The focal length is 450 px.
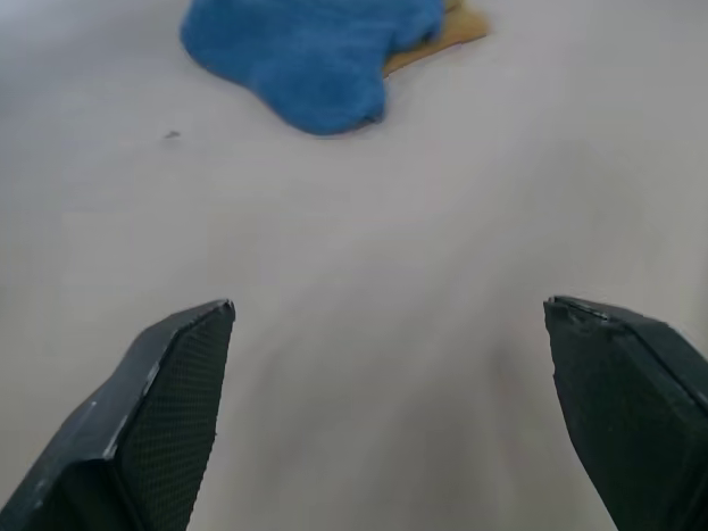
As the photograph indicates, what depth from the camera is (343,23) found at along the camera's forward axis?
0.266 m

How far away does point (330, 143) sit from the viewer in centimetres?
22.0

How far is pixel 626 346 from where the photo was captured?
0.070 meters

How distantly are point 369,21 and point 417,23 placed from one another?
0.029 m

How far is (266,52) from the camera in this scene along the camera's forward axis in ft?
0.817

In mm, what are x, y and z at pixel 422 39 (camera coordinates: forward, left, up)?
(262, -40, 133)

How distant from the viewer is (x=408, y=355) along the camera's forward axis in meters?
0.143

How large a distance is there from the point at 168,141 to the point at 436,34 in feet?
0.538

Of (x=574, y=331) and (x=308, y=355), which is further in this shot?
(x=308, y=355)

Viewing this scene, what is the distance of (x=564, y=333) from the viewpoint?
0.300 ft

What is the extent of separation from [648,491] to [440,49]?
0.263 metres

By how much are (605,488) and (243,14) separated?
11.21 inches

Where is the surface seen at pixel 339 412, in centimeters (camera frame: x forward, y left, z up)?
(12.7, 0.4, -4.2)

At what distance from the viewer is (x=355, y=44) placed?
24.7 centimetres

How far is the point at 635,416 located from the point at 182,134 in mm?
230

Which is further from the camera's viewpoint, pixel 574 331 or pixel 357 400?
pixel 357 400

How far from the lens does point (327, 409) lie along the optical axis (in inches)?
5.00

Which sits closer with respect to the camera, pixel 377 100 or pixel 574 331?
pixel 574 331

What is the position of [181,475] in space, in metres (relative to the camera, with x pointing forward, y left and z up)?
(0.069, 0.027, -0.033)

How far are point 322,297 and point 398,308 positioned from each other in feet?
0.090

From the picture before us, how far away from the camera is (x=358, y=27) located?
0.262 m

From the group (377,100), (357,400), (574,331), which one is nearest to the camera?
(574,331)

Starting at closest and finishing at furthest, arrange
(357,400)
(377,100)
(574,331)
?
1. (574,331)
2. (357,400)
3. (377,100)
